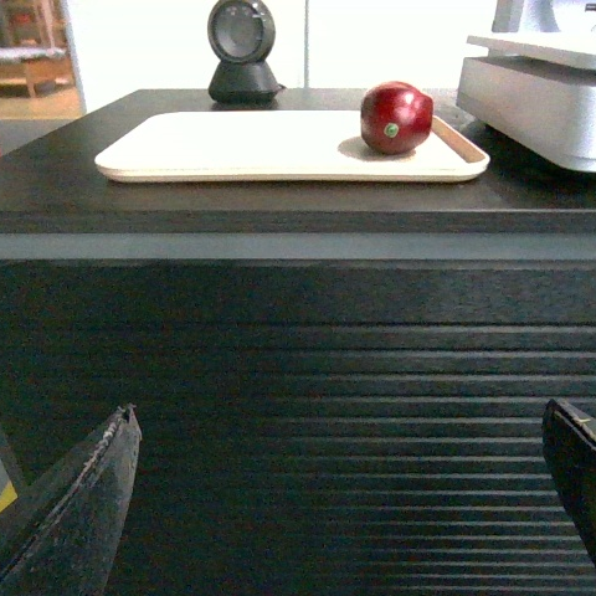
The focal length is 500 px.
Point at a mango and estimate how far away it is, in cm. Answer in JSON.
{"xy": [395, 118], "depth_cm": 40.2}
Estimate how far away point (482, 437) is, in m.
0.42
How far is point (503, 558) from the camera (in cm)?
49.1
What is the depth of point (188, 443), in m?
0.42
